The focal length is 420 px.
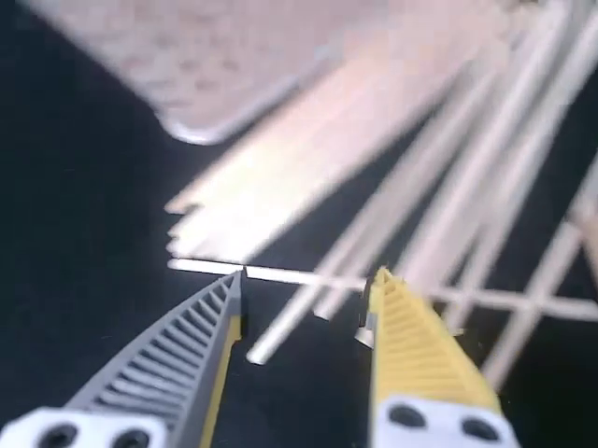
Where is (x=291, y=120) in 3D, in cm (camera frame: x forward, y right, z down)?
(22.8, 0.2, -5.2)

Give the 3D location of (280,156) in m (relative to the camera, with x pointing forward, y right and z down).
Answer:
(0.224, -0.004, -0.033)

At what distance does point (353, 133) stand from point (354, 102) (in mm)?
17

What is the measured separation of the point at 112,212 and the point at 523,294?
0.702 ft

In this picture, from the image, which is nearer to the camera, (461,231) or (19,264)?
(461,231)

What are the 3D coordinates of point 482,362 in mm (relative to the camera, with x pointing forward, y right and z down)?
(189, 86, 64)

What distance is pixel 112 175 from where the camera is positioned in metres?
0.246

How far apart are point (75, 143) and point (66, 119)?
0.018m

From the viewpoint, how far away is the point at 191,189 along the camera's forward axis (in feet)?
0.768

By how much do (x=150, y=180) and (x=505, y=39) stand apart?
0.202 m

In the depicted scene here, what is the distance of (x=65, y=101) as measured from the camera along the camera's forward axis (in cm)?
26.7

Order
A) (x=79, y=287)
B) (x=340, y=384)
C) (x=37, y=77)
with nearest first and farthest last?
(x=340, y=384) → (x=79, y=287) → (x=37, y=77)

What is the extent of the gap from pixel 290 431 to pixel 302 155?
13.4 centimetres

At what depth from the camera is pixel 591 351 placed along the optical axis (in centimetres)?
18.2

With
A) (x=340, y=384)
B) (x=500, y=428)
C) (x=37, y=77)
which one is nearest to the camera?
(x=500, y=428)

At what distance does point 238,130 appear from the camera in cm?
23.3

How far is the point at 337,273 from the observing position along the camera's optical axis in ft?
0.670

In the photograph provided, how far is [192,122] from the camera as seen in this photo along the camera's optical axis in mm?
241

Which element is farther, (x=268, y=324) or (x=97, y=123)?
(x=97, y=123)

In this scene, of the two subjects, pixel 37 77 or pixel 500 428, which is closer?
pixel 500 428

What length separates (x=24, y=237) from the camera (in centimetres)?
24.8

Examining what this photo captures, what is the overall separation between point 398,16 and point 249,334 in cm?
18.6

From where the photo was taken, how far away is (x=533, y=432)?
180 millimetres
